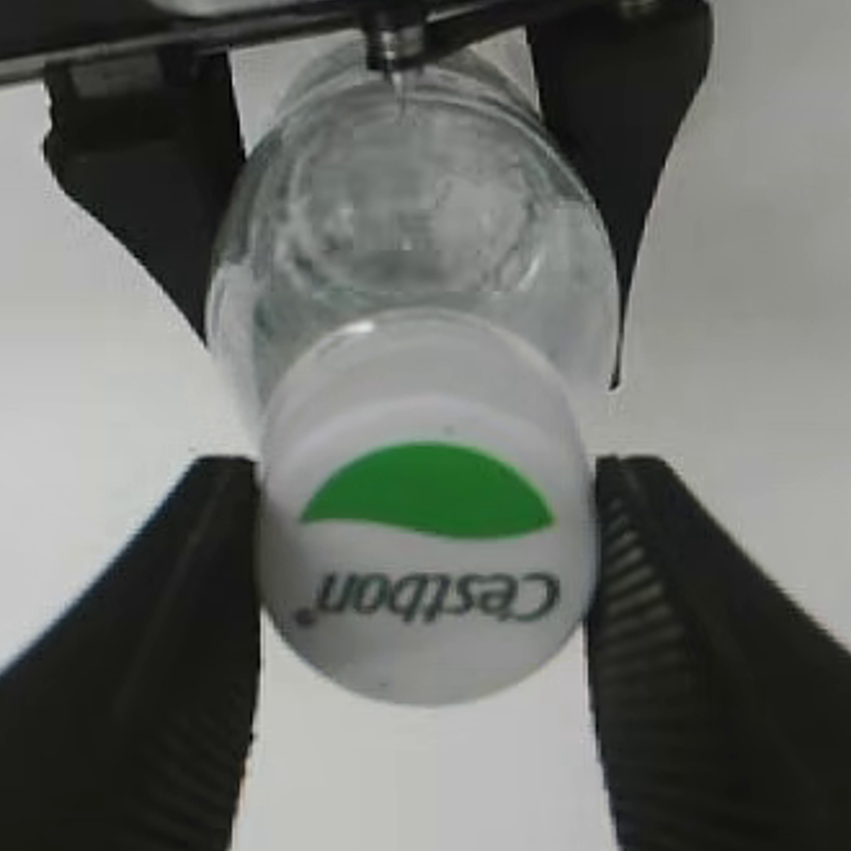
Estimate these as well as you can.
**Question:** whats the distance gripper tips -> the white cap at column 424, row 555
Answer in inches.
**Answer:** That's about 0.4 in.

